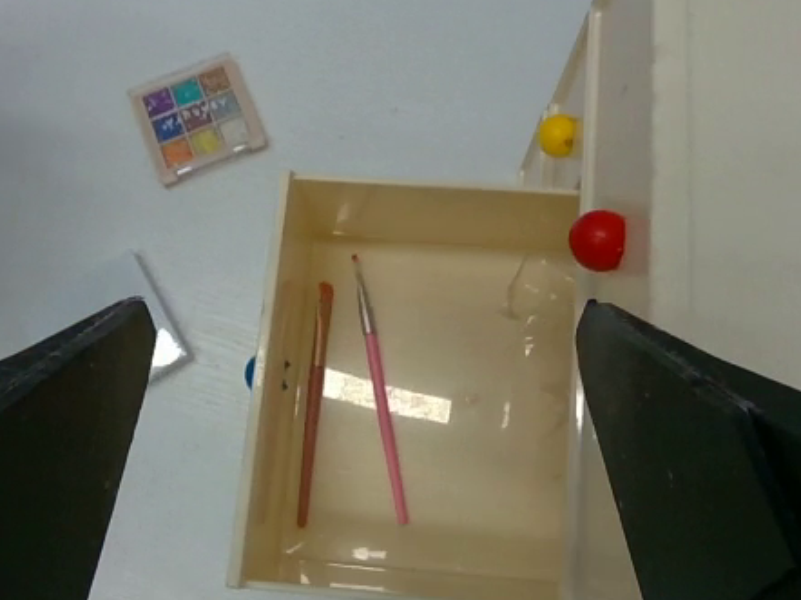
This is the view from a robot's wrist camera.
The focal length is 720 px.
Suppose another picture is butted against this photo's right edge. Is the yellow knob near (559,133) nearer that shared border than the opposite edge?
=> yes
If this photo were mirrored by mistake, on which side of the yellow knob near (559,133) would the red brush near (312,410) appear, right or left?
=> right
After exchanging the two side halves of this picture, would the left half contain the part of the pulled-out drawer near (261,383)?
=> no
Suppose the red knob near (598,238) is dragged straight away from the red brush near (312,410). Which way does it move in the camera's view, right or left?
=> right
